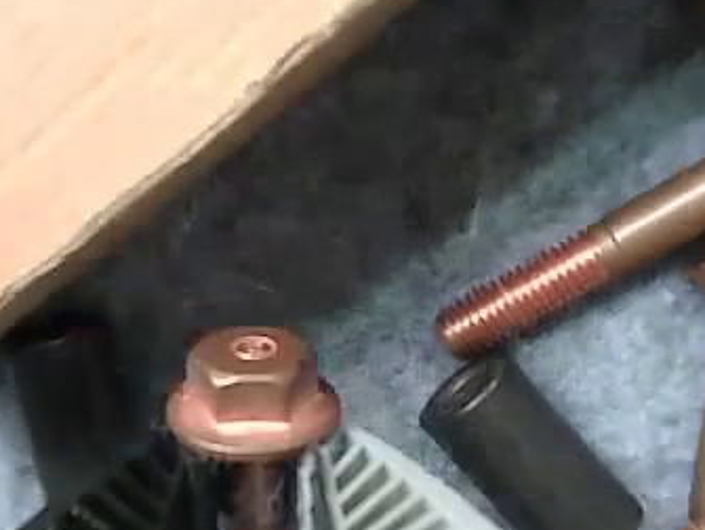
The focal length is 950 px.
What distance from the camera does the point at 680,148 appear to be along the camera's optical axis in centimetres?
14.5

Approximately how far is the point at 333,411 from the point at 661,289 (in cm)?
6.1

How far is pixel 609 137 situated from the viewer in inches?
5.72

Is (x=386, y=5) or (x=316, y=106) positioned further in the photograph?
(x=316, y=106)

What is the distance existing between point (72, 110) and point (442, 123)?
2.23 inches

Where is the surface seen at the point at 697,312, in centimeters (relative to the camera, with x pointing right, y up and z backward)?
(5.3, -0.7, -15.1)

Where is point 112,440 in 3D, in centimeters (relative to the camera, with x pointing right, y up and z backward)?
(-3.8, -2.8, -14.7)

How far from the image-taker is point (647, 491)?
0.518 ft

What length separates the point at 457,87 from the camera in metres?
0.144

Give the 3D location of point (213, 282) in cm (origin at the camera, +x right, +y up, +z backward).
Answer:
(-2.3, -0.3, -15.3)

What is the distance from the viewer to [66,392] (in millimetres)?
144

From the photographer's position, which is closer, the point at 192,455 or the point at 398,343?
the point at 192,455

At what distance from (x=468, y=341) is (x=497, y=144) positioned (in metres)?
0.030

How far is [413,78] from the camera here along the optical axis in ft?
0.473

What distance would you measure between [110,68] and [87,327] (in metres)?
0.040

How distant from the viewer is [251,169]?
14.8 centimetres

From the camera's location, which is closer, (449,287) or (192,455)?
(192,455)

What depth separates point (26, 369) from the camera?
0.144 m

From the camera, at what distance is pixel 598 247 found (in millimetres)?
141

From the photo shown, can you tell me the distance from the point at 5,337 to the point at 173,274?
31 millimetres

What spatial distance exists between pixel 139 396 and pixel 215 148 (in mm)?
59
